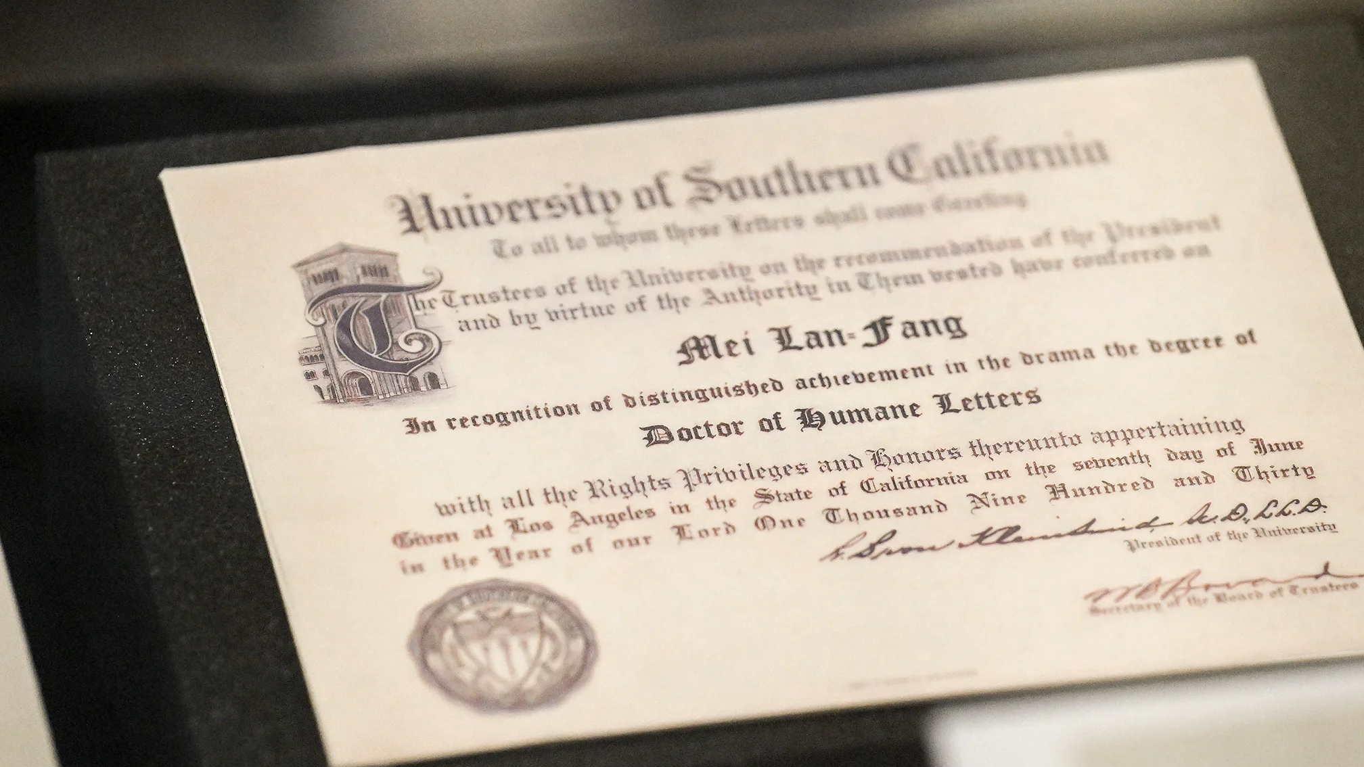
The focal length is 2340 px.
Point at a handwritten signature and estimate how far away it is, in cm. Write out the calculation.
Position in the image: (1086, 527)
Edge pixels: (824, 556), (1325, 507)
Apparent size = sqrt((1325 - 824)**2 + (556 - 507)**2) = 503 px
Actual size ~ 16.1 cm
Distance = focal length * actual size / apparent size = 2340 * 16.1 / 503 = 74.9 cm
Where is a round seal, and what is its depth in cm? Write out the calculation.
Position in the image: (504, 645)
Edge pixels: (411, 639), (597, 652)
Apparent size = sqrt((597 - 411)**2 + (652 - 639)**2) = 186 px
Actual size ~ 5.7 cm
Distance = focal length * actual size / apparent size = 2340 * 5.7 / 186 = 71.7 cm
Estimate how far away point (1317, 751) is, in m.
0.68
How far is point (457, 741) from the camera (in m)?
0.70
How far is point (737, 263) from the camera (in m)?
0.79
